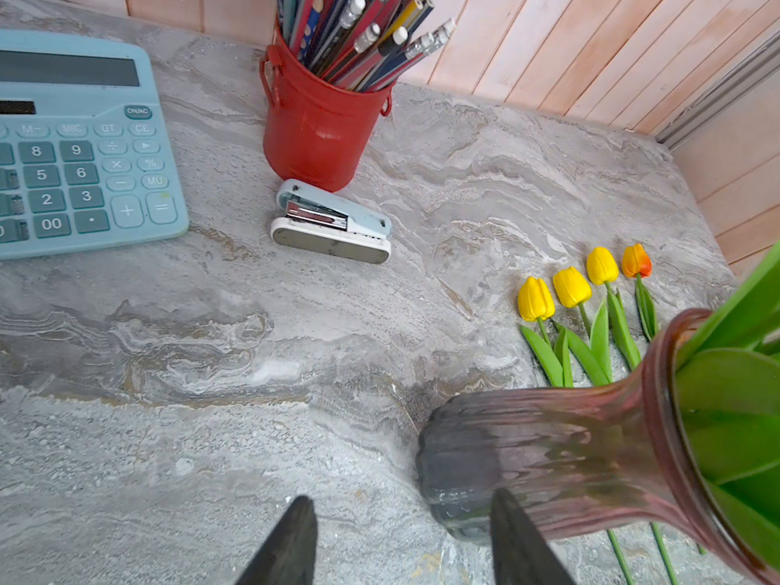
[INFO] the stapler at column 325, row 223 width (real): 4.7 cm
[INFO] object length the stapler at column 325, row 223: 9.1 cm
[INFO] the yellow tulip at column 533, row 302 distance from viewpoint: 39.4 cm
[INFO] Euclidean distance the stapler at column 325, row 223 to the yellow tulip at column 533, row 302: 22.2 cm
